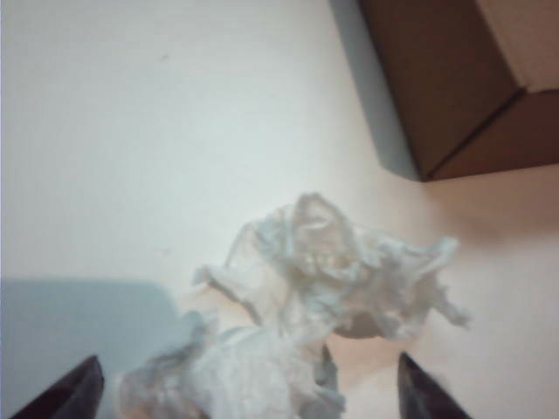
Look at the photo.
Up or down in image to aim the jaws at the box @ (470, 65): up
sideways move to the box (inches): right by 2.7
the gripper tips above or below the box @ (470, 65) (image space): below
